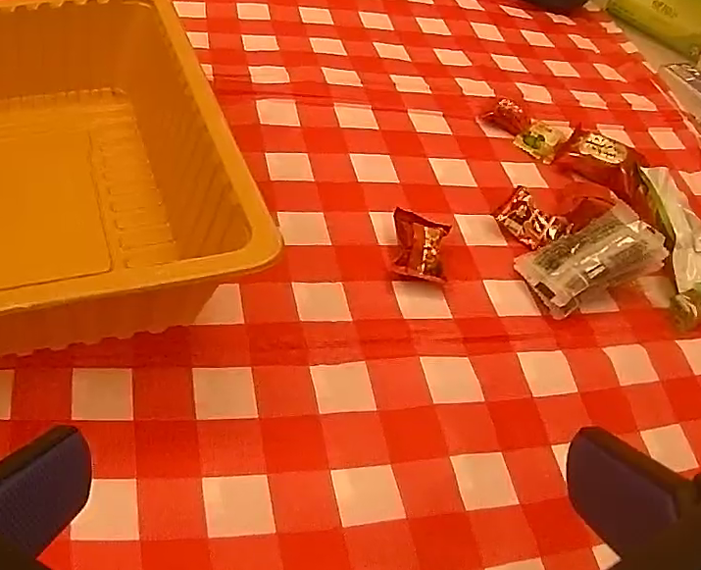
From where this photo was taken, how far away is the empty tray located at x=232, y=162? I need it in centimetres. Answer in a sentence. The range from the camera to the empty tray located at x=232, y=162 is 34.6 centimeters.
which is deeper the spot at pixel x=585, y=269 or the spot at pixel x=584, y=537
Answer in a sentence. Checking the spot at pixel x=585, y=269 against the spot at pixel x=584, y=537, the farther from the camera turns out to be the spot at pixel x=585, y=269.
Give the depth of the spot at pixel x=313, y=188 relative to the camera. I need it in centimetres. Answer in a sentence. The spot at pixel x=313, y=188 has a depth from the camera of 44.8 centimeters.
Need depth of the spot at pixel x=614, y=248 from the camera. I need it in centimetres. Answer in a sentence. From the lens, the spot at pixel x=614, y=248 is about 41.6 centimeters away.
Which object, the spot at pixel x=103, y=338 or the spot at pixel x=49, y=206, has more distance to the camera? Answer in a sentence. Out of the spot at pixel x=103, y=338 and the spot at pixel x=49, y=206, the one further from the camera is the spot at pixel x=49, y=206.
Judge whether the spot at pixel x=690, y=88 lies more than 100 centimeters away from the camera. No.
